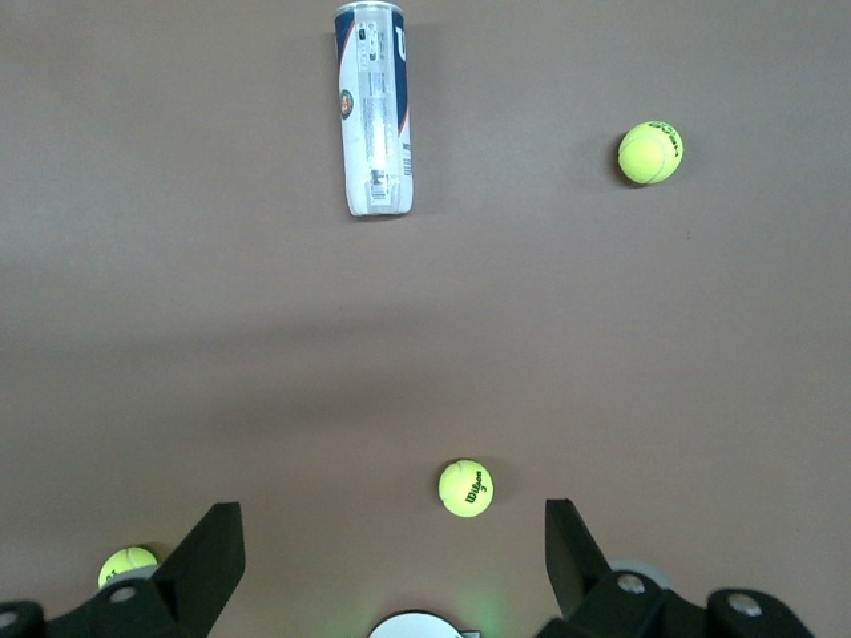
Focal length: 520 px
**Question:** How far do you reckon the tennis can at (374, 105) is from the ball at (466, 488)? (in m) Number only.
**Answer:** 0.45

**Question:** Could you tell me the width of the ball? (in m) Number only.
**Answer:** 0.07

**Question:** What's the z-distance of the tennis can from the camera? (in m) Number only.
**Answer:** 0.54

